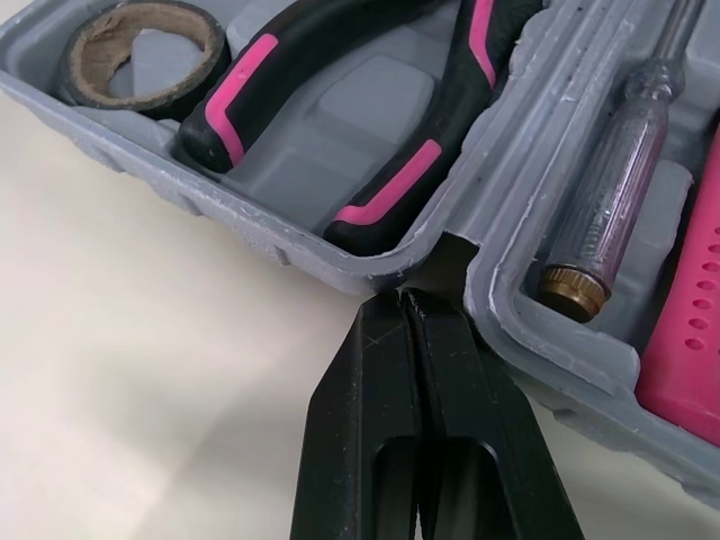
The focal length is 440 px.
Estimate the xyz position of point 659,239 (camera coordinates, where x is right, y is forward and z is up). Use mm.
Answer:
(66, 98, 7)

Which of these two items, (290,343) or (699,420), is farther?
(290,343)

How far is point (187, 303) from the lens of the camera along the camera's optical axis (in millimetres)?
102

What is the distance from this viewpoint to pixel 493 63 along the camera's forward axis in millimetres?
108

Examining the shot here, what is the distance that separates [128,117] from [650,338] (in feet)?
0.401

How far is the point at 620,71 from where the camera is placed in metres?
0.108

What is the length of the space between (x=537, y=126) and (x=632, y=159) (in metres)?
0.023

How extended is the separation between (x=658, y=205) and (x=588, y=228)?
23 mm

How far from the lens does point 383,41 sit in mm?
122

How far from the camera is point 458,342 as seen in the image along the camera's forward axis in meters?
0.073

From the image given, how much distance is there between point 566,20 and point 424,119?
0.047 metres

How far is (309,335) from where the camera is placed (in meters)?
0.099

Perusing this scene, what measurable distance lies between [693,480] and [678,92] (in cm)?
9.1

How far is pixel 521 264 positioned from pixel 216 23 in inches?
4.09

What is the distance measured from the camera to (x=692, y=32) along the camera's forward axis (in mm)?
116

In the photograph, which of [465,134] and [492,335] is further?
[465,134]

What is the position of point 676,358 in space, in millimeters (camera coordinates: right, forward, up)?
(57, 79, -16)

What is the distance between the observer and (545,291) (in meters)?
0.087

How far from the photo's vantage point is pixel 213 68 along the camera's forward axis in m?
0.111

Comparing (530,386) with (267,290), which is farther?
(267,290)

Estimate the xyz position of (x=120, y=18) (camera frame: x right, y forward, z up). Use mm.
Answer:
(-65, 120, 68)
